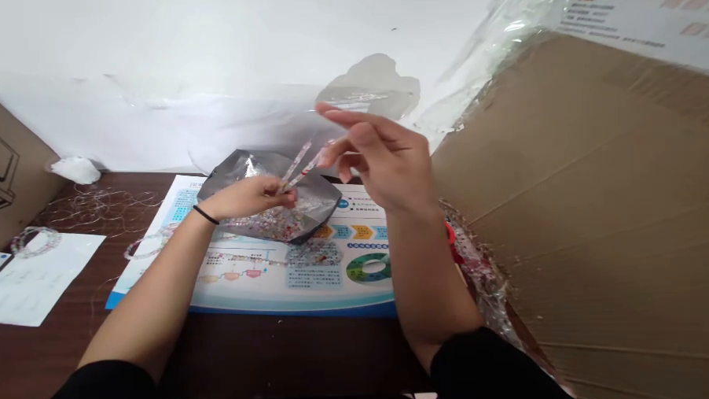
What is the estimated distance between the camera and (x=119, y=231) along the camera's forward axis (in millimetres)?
351

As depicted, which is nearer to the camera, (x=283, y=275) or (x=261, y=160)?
(x=283, y=275)

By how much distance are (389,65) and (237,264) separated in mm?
419

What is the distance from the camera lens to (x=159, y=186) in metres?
0.411

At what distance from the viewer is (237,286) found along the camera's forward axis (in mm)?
353

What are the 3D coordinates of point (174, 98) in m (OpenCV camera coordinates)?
(-0.242, -0.181, 0.279)

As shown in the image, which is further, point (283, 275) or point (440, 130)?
point (440, 130)

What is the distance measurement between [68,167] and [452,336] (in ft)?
2.087

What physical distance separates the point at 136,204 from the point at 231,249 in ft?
0.698

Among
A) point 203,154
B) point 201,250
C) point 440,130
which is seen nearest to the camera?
point 201,250

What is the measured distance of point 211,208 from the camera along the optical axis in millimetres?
270

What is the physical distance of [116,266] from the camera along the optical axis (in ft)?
1.057

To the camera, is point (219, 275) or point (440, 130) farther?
point (440, 130)

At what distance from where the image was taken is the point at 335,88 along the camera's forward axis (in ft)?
1.044

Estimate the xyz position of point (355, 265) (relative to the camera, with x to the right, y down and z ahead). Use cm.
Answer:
(-0.1, 13.2, 41.8)

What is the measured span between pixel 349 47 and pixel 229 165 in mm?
291

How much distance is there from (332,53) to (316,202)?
30.0cm

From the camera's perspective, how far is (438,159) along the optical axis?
495 mm

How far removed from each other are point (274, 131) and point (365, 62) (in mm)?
177

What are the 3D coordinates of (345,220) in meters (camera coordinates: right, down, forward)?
(-0.018, 0.048, 0.464)

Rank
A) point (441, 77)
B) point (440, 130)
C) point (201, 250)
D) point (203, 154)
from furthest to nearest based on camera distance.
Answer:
1. point (440, 130)
2. point (203, 154)
3. point (441, 77)
4. point (201, 250)

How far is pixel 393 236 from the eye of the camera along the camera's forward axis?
0.923 ft

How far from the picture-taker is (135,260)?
33.0 cm
